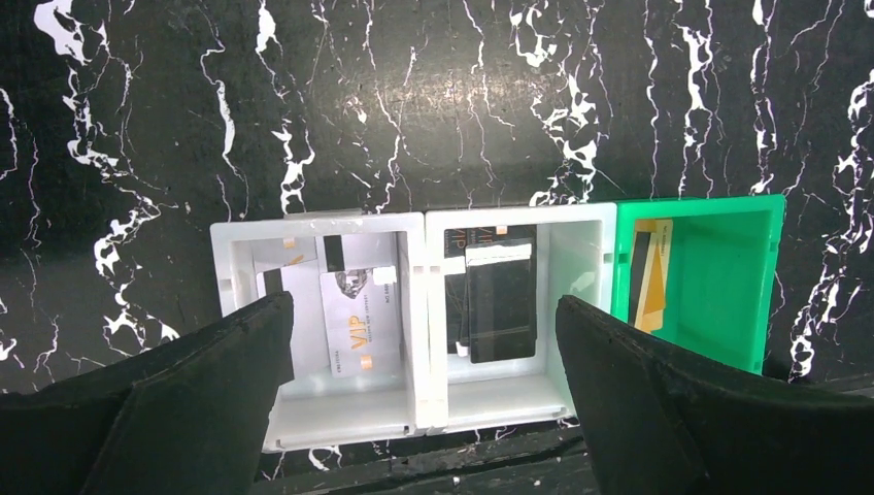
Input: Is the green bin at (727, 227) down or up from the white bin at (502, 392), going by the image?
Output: up
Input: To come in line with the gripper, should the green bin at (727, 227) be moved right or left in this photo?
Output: left
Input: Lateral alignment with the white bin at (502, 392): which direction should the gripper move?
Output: right
